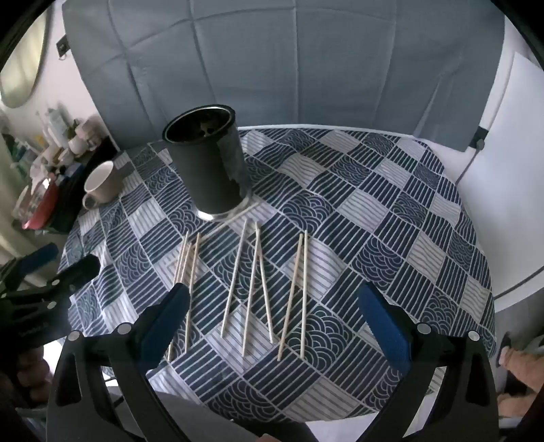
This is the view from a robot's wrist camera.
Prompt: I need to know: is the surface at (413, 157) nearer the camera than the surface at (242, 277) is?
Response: no

